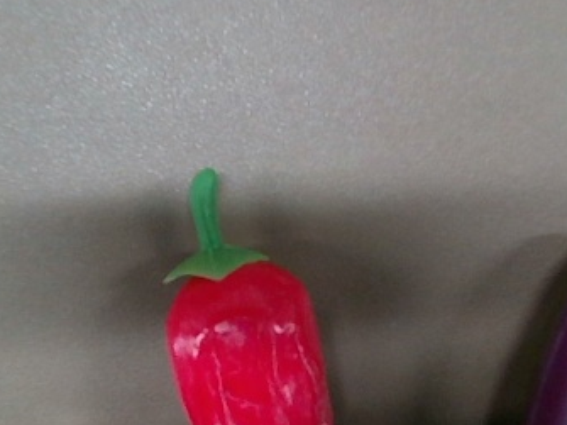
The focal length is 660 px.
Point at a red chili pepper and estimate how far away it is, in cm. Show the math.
Location: (246, 353)
Opposite edges: (186, 411), (326, 386)
Size in the image = √((326 - 186)² + (411 - 386)²) = 142 px
True size ≈ 2.8 cm
Distance from the camera = focal length · true size / size in the image = 660 · 2.8 / 142 = 13.0 cm
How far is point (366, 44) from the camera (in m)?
0.148
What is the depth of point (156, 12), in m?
0.143
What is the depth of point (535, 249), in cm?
15.6
